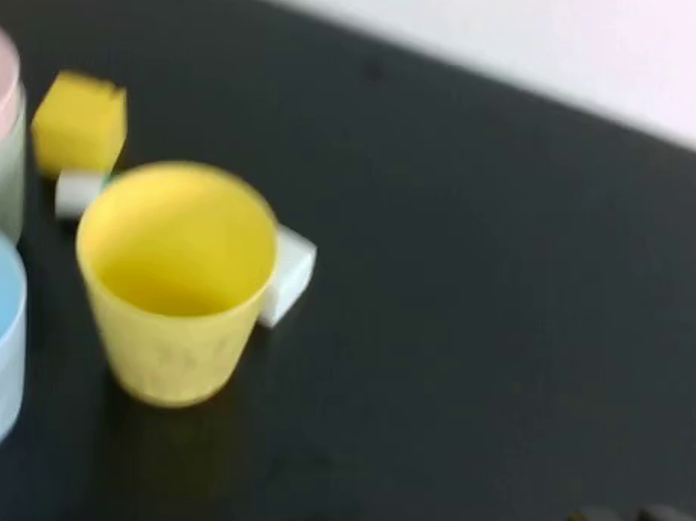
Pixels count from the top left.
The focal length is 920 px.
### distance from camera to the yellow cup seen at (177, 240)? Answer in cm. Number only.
40.6

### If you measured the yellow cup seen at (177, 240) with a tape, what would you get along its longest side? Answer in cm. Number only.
10.2

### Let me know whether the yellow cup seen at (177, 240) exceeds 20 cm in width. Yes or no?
no

